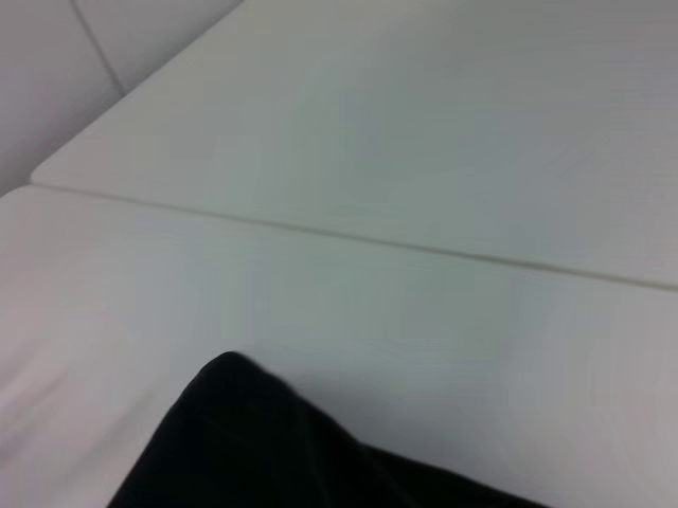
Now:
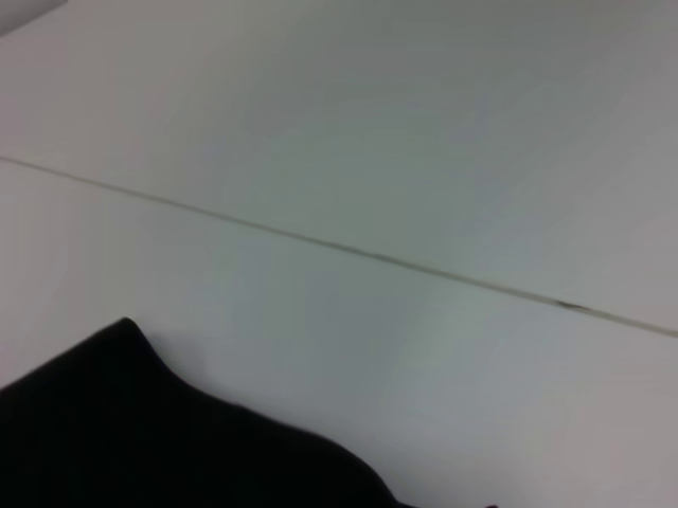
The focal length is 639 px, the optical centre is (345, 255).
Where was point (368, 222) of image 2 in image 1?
[520, 229]
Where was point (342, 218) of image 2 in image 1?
[493, 227]
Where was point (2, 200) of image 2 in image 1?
[170, 242]
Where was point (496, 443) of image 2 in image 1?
out of view
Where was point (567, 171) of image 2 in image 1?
out of view
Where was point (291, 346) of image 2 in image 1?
[465, 361]
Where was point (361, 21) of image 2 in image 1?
[477, 24]
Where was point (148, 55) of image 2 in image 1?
[275, 88]
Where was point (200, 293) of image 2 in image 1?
[366, 315]
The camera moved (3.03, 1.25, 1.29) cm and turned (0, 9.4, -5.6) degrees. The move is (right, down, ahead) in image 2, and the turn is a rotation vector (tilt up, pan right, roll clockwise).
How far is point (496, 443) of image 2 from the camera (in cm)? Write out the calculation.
Same point in image 1: out of view, so can't triangulate
Estimated depth ≈ 29.2 cm
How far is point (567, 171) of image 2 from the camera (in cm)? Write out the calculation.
Same point in image 1: out of view, so can't triangulate
Estimated depth ≈ 43.7 cm
